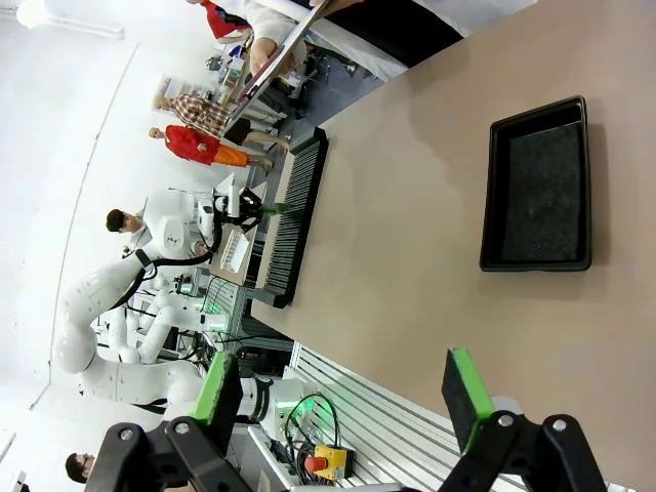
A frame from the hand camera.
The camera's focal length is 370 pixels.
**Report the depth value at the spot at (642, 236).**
Approx. 25.4 cm.

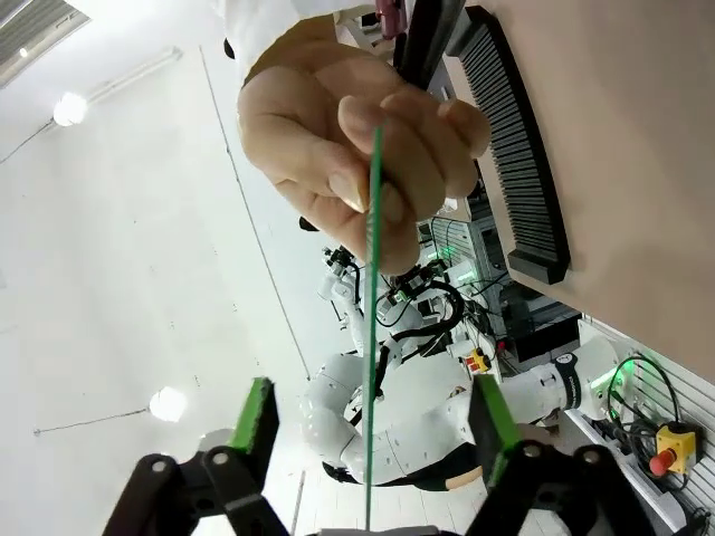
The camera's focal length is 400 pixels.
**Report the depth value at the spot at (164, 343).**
Approx. 487.8 cm.

